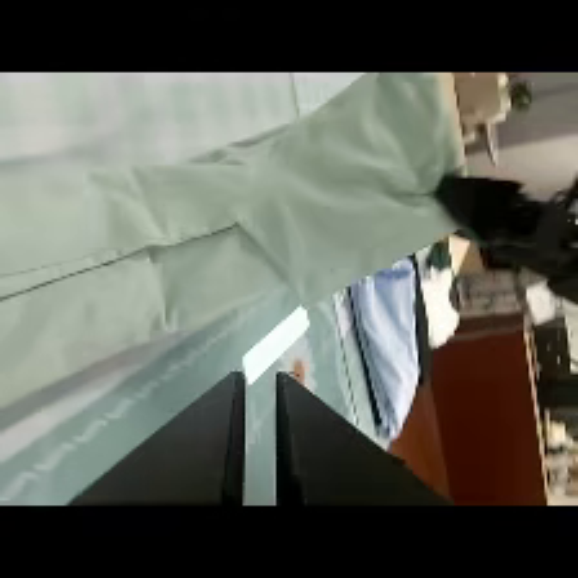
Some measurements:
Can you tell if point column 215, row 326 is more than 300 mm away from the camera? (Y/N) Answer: Y
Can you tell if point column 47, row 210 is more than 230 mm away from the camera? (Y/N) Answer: Y
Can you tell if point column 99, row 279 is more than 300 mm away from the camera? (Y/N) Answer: Y
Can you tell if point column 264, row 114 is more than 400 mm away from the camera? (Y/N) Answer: Y
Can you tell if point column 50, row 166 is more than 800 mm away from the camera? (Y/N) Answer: N
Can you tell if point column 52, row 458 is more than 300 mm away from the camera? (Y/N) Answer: Y
